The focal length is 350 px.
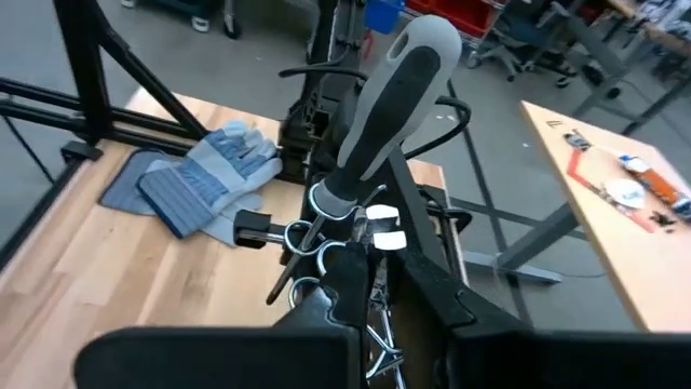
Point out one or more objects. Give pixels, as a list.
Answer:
- grey-handled screwdriver (394,97)

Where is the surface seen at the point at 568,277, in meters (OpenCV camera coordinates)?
(1.208, 0.441, 1.885)

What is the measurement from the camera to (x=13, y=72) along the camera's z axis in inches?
58.09

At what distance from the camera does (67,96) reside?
0.580 m

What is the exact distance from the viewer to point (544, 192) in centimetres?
225.2

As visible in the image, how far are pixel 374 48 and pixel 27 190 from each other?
213.2 cm

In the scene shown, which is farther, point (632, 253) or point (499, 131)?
point (499, 131)

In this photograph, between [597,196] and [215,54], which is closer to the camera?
[597,196]

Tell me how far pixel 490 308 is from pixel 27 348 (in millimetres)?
553

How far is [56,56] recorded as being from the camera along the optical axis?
1594 mm

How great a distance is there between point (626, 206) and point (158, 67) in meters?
2.066

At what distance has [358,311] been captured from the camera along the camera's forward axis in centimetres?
6.3

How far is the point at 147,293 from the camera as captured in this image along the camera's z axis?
485 millimetres

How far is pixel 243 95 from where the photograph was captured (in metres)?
1.871

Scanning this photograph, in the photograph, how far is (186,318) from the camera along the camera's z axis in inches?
19.05

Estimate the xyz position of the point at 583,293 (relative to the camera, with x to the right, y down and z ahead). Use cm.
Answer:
(126.6, 52.0, 184.8)

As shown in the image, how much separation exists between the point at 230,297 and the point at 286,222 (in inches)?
6.48

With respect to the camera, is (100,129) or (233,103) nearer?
(100,129)
